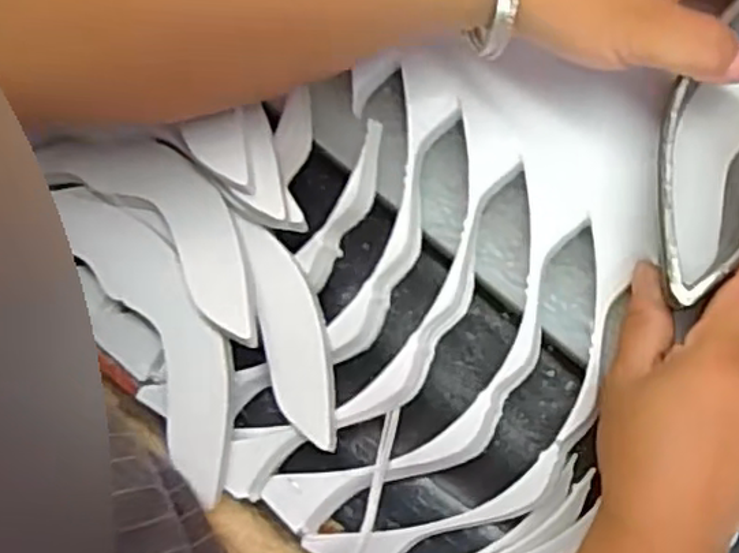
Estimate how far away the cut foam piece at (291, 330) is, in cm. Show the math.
Edges: (269, 231), (318, 448)
Real size ≈ 10.7 cm
Size in the image = √((318 − 269)² + (448 − 231)²) = 222 px
Focal length ≈ 820 px
Depth = focal length × real size / size in the image = 820 × 10.7 / 222 = 39.5 cm
